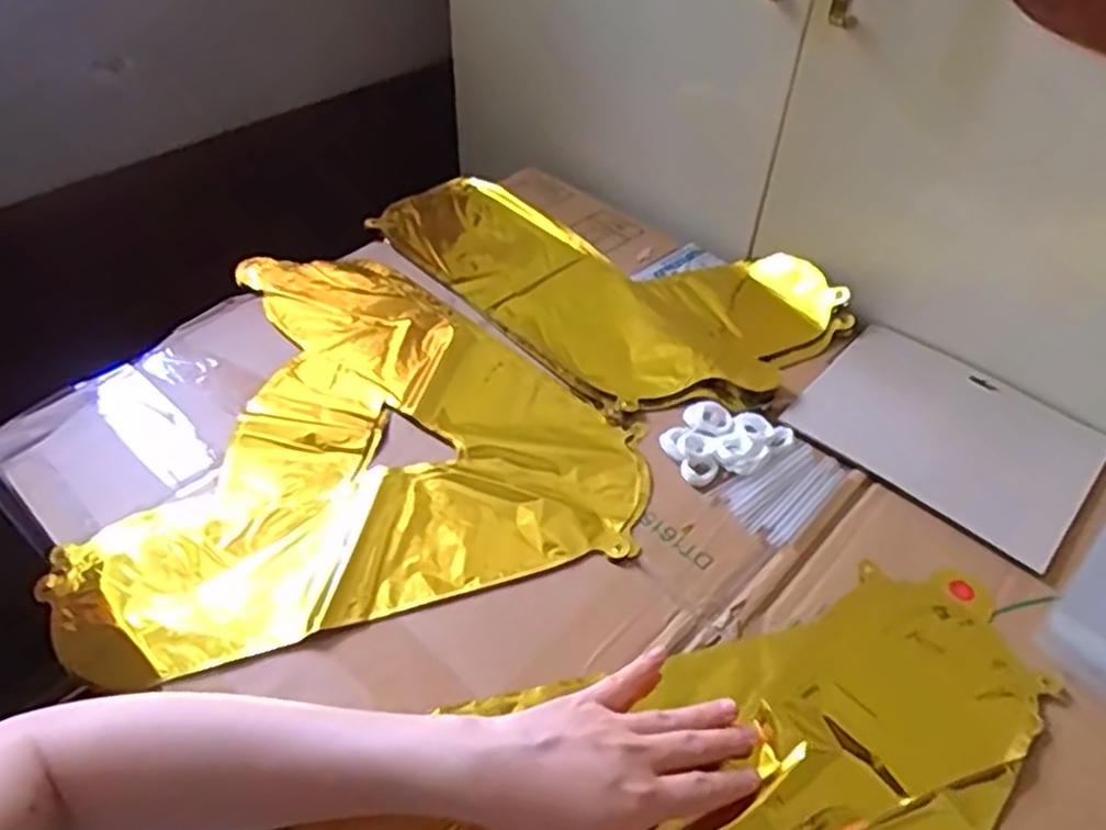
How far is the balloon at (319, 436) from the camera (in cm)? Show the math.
Edge pixels: (34, 594), (631, 432)
Physical size ≈ 45.3 cm
Size in the image = √((631 - 34)² + (594 - 432)²) = 619 px
Focal length ≈ 790 px
Depth = focal length × physical size / size in the image = 790 × 45.3 / 619 = 57.8 cm
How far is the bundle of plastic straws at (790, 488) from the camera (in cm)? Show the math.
Edge pixels: (820, 451), (745, 526)
Physical size ≈ 7.3 cm
Size in the image = √((820 - 745)² + (526 - 451)²) = 106 px
Depth = focal length × physical size / size in the image = 790 × 7.3 / 106 = 54.4 cm
